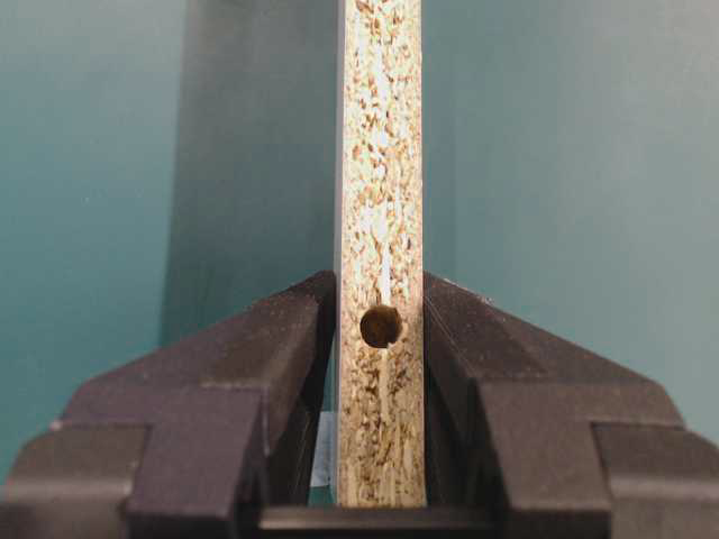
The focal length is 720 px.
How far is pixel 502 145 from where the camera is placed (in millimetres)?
193

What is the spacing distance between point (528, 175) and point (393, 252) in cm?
6.4

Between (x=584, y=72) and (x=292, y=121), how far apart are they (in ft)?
0.271

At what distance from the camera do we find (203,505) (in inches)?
2.62

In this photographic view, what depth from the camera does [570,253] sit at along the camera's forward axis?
189 millimetres

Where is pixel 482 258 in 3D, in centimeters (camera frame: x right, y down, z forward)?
(3.5, -0.2, 18.7)

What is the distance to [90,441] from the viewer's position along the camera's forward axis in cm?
7.4

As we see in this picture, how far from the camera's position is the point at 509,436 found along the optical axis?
7.5 centimetres

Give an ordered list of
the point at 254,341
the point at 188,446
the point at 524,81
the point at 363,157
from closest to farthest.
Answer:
the point at 188,446 < the point at 254,341 < the point at 363,157 < the point at 524,81

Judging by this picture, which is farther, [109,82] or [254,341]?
[109,82]

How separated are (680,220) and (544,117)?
0.046 meters

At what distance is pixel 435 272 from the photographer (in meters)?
0.185

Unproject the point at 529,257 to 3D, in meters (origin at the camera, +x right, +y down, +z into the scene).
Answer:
(0.048, -0.002, 0.188)

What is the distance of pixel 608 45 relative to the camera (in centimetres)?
20.1

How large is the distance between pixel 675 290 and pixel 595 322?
0.079 feet

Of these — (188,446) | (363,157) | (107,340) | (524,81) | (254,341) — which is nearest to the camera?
(188,446)

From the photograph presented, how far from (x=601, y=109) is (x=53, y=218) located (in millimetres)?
149

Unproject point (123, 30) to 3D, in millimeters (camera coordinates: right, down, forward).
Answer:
(-60, -63, 191)

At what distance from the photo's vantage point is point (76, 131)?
0.607ft

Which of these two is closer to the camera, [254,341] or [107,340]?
[254,341]

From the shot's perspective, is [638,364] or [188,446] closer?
[188,446]

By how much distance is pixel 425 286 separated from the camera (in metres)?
0.152
